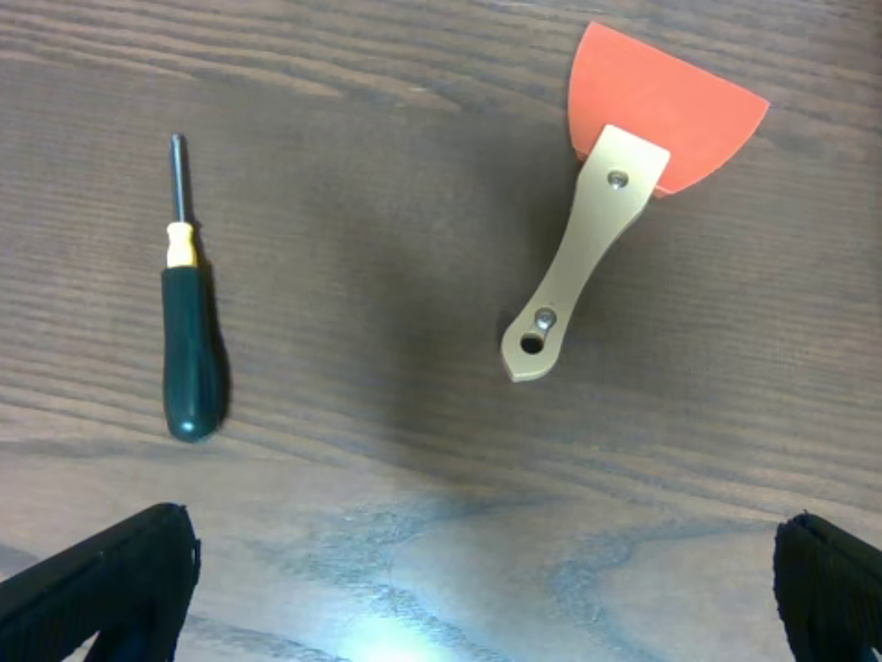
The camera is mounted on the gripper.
If the end effector should aim straight at the scraper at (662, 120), what in-plane move is needed? Measure in centimetres.
Answer:
Right 8.4 cm, up 3.7 cm.
Is the screwdriver less than 40 cm from where the fingers end?
Answer:
Yes.
please estimate depth for the scraper
Measure in centimetres.
Answer:
~28.9 cm.
